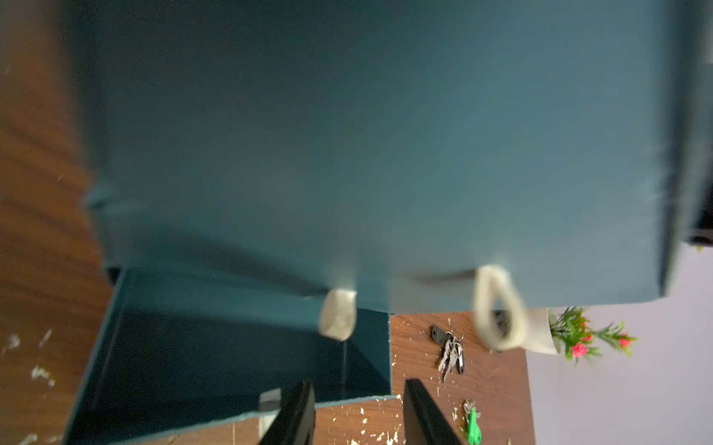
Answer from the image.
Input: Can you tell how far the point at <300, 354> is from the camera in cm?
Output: The camera is 22.7 cm from the point at <300, 354>.
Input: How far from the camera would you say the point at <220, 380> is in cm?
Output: Close to 18.2 cm.
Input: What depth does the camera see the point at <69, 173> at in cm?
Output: 15.3 cm or so.
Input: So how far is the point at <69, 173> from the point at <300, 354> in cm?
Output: 19.9 cm
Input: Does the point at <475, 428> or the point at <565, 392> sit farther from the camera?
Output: My answer is the point at <565, 392>.
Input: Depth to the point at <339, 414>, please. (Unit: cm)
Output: Approximately 24.2 cm.
